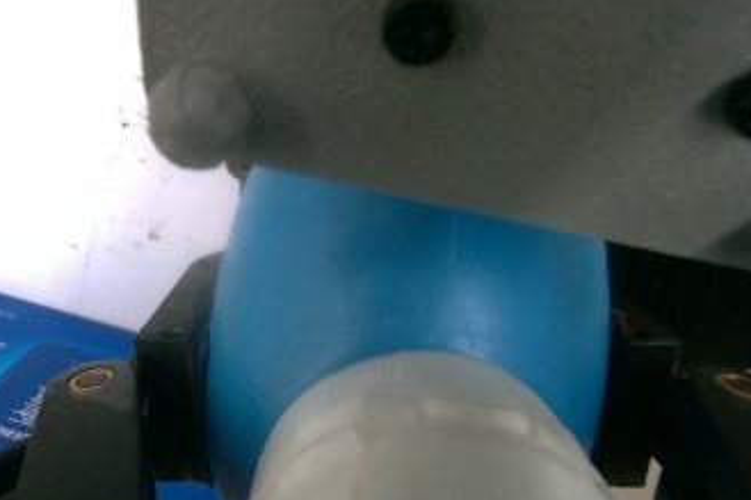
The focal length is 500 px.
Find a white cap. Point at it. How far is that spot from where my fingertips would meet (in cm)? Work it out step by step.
Where the fingertips would meet: pixel (371, 284), depth ~ 11.4 cm
White cap: pixel (421, 441), depth ~ 5.0 cm
Forward = object depth - fingertip depth = 5.0 - 11.4 = -6.4 cm
Right of the fingertips ~ 0.0 cm
Down from the fingertips ~ 1.2 cm
Straight-line distance = sqrt(forward**2 + right**2 + down**2) = sqrt((-6.4)**2 + 0.0**2 + 1.2**2) = 6.5 cm
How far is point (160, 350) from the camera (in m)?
0.075
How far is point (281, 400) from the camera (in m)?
0.069
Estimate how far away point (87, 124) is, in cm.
32.7
